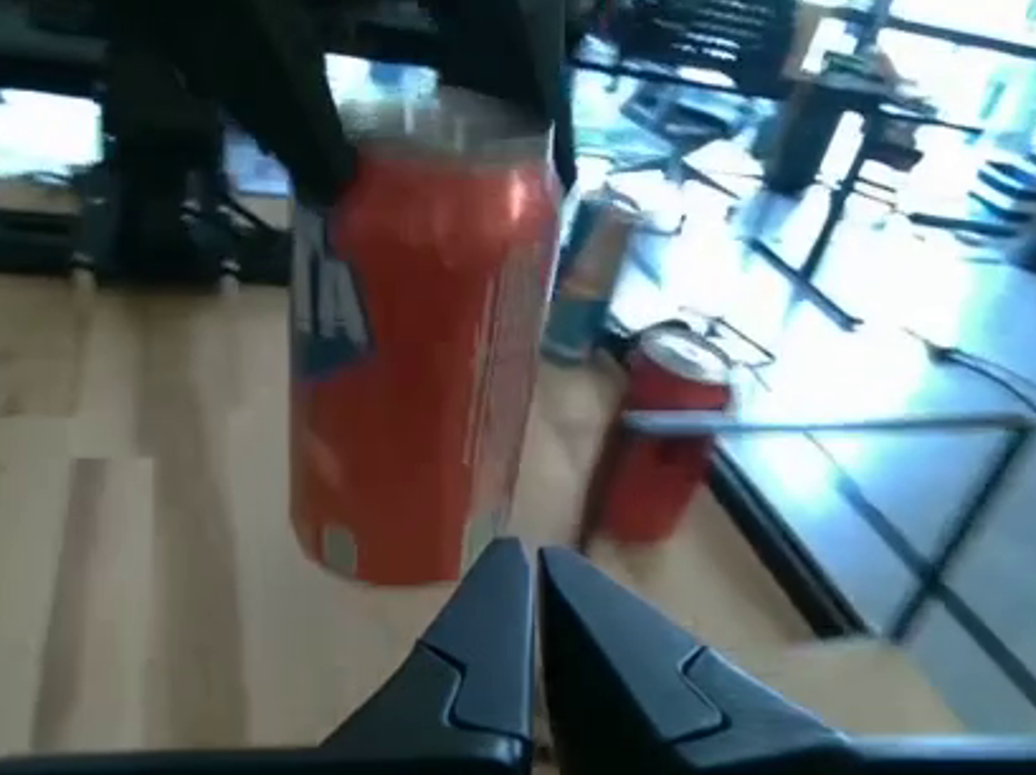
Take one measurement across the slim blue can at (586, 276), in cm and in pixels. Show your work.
Real size ≈ 13.7 cm
Edges: (558, 359), (615, 192)
Apparent size = √((615 - 558)² + (359 - 192)²) = 176 px
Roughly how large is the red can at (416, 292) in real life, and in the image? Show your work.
Real size ≈ 12.7 cm
Edges: (375, 580), (445, 89)
Apparent size = √((445 - 375)² + (580 - 89)²) = 496 px
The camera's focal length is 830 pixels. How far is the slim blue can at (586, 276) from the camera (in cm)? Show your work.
Depth = focal length × real size / apparent size = 830 × 13.7 / 176 = 64.6 cm
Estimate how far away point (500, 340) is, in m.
0.189
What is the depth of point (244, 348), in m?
0.600
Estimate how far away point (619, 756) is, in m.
0.068
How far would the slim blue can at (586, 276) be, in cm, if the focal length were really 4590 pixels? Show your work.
Depth = focal length × real size / apparent size = 4590 × 13.7 / 176 = 357.3 cm
